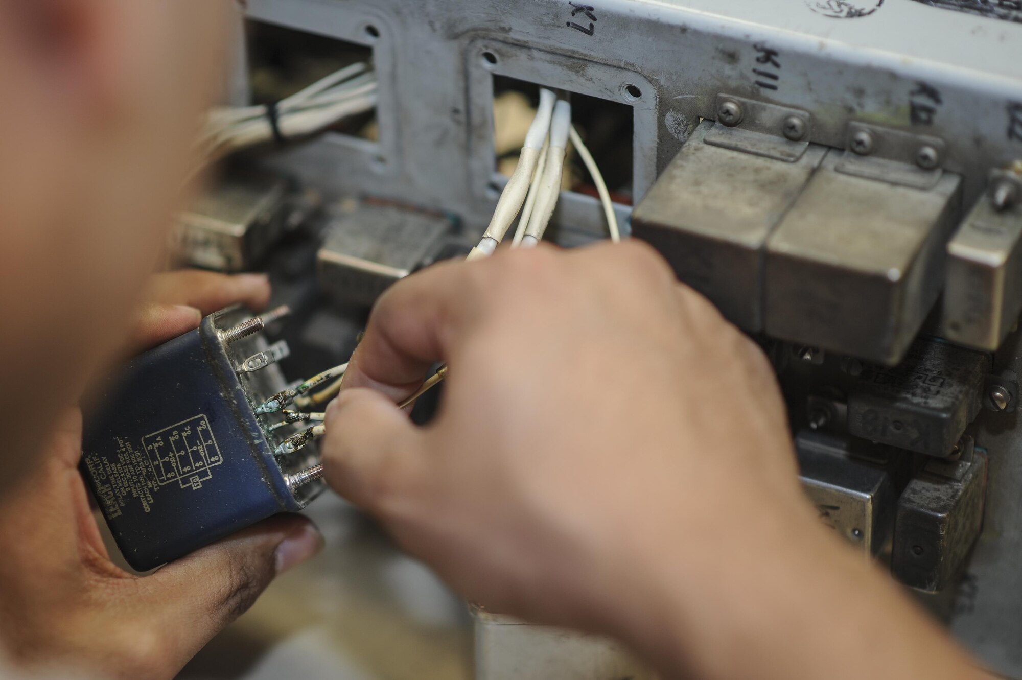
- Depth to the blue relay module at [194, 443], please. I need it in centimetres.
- 32.3 cm.
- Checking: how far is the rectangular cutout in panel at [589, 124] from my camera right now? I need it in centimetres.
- 39.6 cm.
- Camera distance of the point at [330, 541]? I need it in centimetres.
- 38.2 cm.
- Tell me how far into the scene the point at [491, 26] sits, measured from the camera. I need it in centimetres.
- 32.6 cm.
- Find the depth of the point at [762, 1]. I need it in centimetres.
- 30.4 cm.
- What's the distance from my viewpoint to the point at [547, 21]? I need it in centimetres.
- 31.9 cm.
